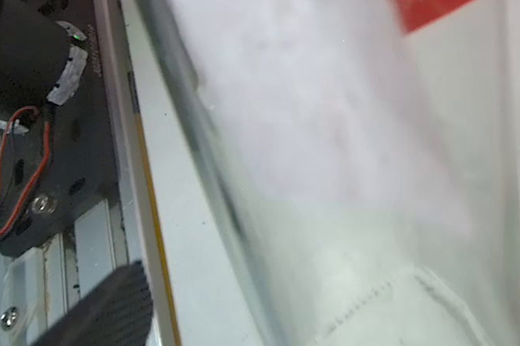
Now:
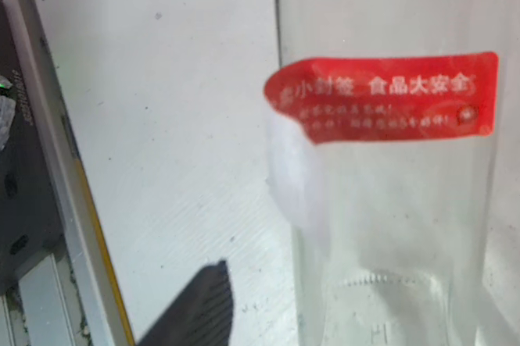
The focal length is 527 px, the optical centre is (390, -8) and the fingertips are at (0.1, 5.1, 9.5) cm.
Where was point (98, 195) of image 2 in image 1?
[151, 149]
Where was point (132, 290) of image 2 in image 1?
[173, 242]
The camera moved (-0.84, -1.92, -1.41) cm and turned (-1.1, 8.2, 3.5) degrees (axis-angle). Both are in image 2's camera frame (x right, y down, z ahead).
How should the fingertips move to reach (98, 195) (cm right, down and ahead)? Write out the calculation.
In image 1: (151, 149)
Lens distortion: small
Corrected for the turn = (151, 149) rotated by (1.1, -8.2, -3.5) degrees = (66, 168)
Disparity in x = 66 - 98 = -32 px
Pixels from centre = 66 - 390 = -324 px
Depth = (focal length * move right - pixels from centre * move ahead) / disparity = (527 * (-0.84) - (-324) * (-1.41)) / (-32) = (-442.68 - 456.84) / (-32) = -899.52 / (-32) = 28.1 cm
Right of the camera ≈ -15.6 cm
Down from the camera ≈ 10.1 cm
Offset = (right, down, depth) - fingertips = (-15.6, 10.1, 28.1) - (0.1, 5.1, 9.5) = (-15.7, 5.0, 18.6) cm
Between the fingers? no
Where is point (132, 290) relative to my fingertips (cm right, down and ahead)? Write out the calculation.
In image 1: (173, 242)
Lens distortion: small
Corrected for the turn = (173, 242) rotated by (1.1, -8.2, -3.5) degrees = (98, 263)
Disparity in x = 98 - 132 = -34 px
Pixels from centre = 98 - 390 = -292 px
Depth = (focal length * move right - pixels from centre * move ahead) / disparity = (527 * (-0.84) - (-292) * (-1.41)) / (-34) = (-442.68 - 411.72) / (-34) = -854.4 / (-34) = 25.1 cm
Right of the camera ≈ -12.3 cm
Down from the camera ≈ 13.3 cm
Offset = (right, down, depth) - fingertips = (-12.3, 13.3, 25.1) - (0.1, 5.1, 9.5) = (-12.4, 8.2, 15.6) cm
Between the fingers? no
